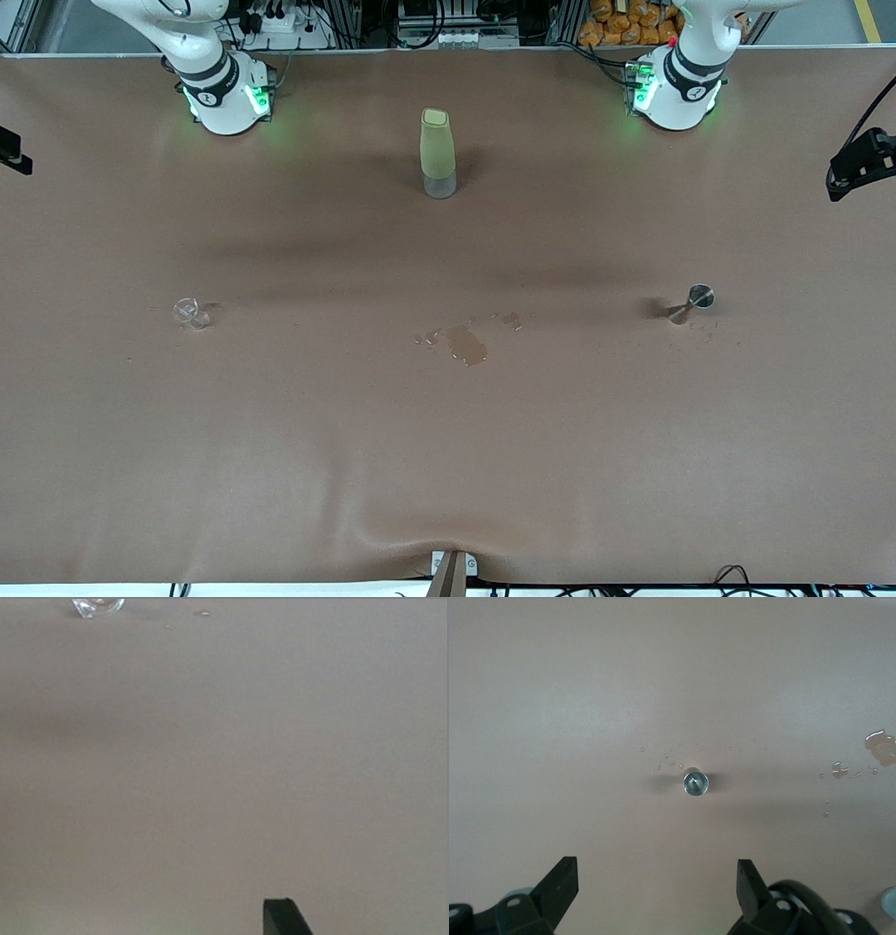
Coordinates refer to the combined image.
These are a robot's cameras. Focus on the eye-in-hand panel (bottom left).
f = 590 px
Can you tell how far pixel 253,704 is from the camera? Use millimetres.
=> Looks like 642 millimetres.
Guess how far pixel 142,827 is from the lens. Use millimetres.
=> 685 millimetres, roughly.
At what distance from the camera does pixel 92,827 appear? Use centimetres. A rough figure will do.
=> Roughly 68 centimetres.
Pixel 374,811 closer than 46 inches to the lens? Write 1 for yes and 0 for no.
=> 1
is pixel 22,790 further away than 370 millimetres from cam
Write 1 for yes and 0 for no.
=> 1
